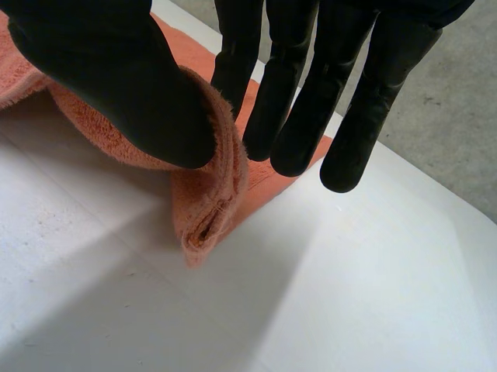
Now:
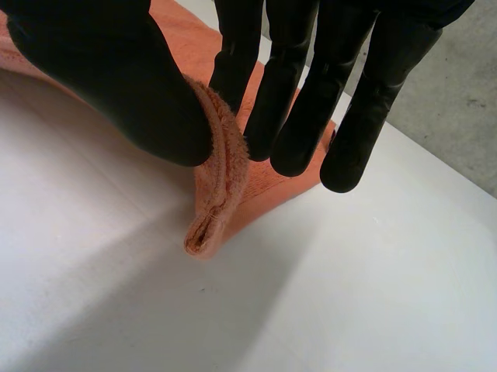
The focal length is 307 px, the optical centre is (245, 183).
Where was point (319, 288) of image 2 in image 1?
[276, 275]
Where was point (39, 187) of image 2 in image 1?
out of view
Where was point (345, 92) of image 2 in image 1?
hidden
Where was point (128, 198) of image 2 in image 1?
[48, 174]
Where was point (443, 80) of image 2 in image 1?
hidden
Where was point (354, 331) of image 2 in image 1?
[315, 320]
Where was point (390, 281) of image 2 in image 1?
[354, 268]
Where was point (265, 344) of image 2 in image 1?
[208, 336]
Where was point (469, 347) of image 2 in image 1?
[437, 333]
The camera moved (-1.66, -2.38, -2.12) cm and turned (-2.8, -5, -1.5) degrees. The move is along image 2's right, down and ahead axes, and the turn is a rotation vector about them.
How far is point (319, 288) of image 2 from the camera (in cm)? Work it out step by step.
Match in image 1: (276, 275)
Lens distortion: small
Without the rotation = (276, 275) rotated by (2.8, 5, 1.5) degrees = (301, 261)
Disparity in y = 261 - 288 = -27 px
Pixels from centre = 261 - 183 = 78 px
Depth = (focal length * move down - pixels from centre * move ahead) / disparity = (307 * (-2.38) - 78 * (-2.12)) / (-27) = (-730.66 - (-165.36)) / (-27) = -565.3 / (-27) = 20.9 cm
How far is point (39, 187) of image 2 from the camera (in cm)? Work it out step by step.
Match in image 1: out of view, so can't triangulate
Estimated depth ~ 16.7 cm
